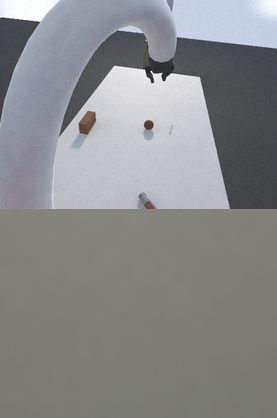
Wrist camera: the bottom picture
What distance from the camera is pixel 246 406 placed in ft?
1.204

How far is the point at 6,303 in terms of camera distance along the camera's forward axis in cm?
34.9

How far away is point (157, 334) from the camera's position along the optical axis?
0.376 meters

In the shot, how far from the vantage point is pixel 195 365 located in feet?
1.220

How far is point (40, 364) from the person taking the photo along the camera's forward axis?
0.333m

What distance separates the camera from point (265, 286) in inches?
17.11

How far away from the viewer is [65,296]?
14.48 inches

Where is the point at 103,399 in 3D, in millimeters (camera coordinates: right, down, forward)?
(-27, 68, 334)

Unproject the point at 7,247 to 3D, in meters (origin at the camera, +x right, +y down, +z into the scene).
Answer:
(-0.118, -0.060, 0.375)

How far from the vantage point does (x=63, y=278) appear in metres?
0.376

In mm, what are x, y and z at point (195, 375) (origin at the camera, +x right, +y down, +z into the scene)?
(47, 52, 367)

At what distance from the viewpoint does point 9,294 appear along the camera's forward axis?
0.353 metres
